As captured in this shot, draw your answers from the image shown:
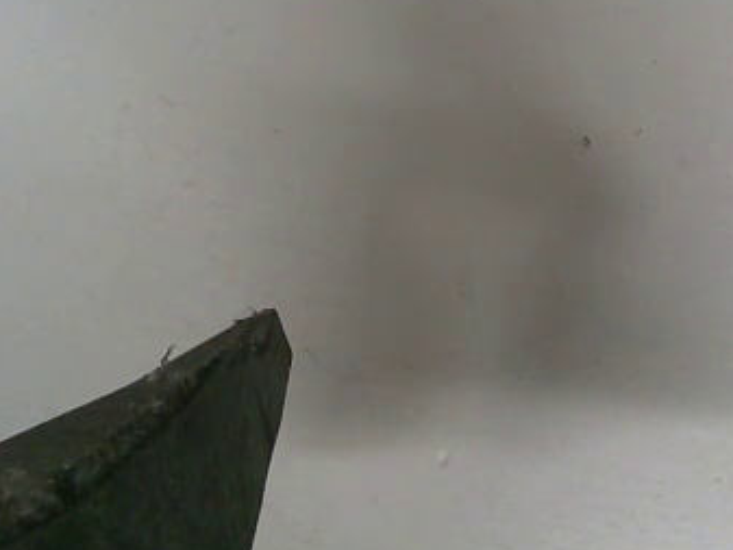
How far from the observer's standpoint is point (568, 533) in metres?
0.184

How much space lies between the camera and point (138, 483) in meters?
0.092

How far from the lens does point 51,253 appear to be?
0.657 ft

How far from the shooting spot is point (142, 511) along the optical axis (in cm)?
9.3

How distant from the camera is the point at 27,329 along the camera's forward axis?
0.201 m

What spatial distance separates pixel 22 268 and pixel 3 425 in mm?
35

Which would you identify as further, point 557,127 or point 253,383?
point 557,127

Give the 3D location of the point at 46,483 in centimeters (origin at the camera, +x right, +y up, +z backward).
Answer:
(-2.8, -1.8, -7.9)

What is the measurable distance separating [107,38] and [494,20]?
89mm

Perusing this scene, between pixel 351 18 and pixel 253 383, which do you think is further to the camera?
pixel 351 18

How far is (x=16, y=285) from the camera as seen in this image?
0.660 ft

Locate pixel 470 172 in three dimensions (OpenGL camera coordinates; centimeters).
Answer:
(2.3, 2.3, -18.8)

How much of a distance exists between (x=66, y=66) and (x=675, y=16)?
0.456ft

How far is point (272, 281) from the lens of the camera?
0.193 meters

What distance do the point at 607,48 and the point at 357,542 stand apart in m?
0.122

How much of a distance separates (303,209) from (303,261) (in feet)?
0.038

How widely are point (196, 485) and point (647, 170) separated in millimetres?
121

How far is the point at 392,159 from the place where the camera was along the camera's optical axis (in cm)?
19.0

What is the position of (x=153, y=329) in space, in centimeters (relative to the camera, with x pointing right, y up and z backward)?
(-4.7, -1.2, -19.7)

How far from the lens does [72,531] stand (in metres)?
0.079
